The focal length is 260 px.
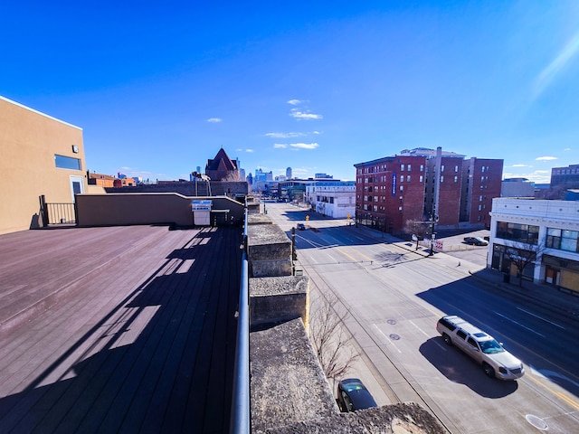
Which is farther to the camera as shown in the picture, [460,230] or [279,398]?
[460,230]

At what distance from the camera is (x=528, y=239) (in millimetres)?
22266

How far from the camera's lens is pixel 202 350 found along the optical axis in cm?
318

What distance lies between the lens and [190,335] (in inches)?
137

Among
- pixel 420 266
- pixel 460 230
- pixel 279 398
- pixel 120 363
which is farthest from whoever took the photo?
pixel 460 230

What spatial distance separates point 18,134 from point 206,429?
47.0 feet

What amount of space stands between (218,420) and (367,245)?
37340 mm

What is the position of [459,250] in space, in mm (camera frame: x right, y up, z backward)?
(22993, -4599, -34781)

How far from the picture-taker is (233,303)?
4379 mm

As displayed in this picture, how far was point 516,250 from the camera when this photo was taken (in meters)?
22.8

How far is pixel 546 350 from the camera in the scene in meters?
13.3

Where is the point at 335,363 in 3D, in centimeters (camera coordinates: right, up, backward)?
(206, -660, -1159)

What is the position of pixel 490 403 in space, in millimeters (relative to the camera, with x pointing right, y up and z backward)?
(7875, -7309, -10039)

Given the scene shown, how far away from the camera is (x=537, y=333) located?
14.9 metres

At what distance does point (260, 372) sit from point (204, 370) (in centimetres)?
111

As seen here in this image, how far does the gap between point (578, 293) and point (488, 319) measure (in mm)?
8652

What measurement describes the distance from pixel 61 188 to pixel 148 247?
8.97 m

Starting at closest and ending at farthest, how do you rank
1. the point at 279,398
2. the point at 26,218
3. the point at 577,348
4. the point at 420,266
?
1. the point at 279,398
2. the point at 26,218
3. the point at 577,348
4. the point at 420,266

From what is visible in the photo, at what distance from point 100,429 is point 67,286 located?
338cm

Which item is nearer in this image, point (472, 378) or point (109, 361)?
point (109, 361)

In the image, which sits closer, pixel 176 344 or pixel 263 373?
pixel 263 373

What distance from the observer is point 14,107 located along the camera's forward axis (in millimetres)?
10328

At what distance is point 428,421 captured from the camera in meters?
1.51
